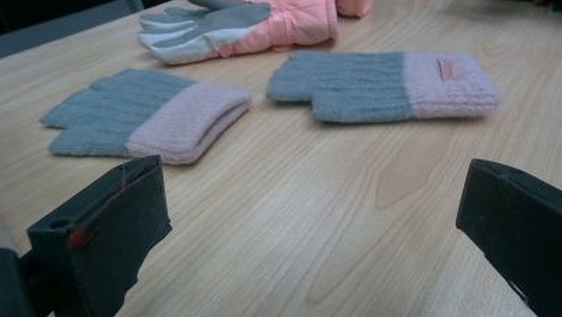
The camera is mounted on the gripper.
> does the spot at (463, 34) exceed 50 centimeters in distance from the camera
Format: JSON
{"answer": false}
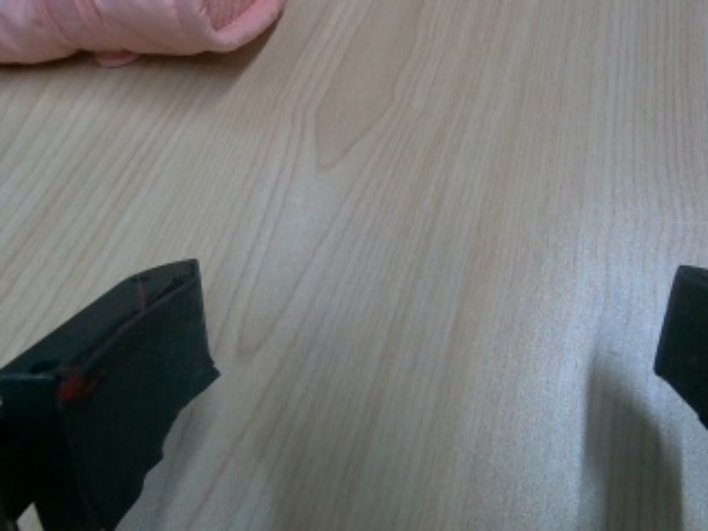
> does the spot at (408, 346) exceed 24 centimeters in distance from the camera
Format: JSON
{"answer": false}
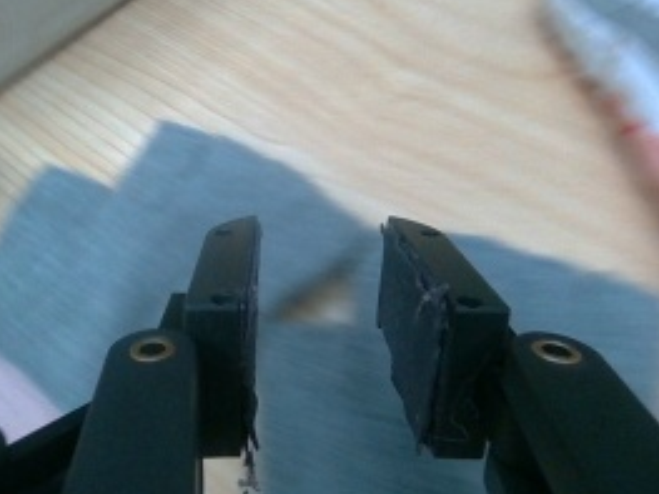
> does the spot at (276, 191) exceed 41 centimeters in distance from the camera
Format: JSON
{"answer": false}
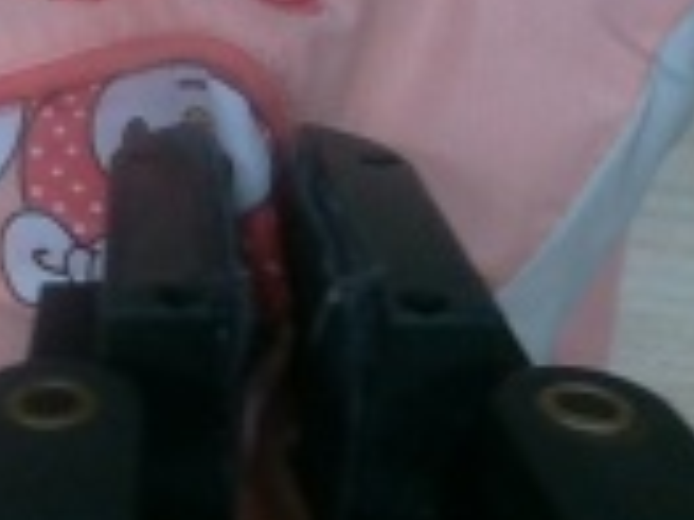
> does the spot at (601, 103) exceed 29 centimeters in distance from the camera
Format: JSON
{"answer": false}
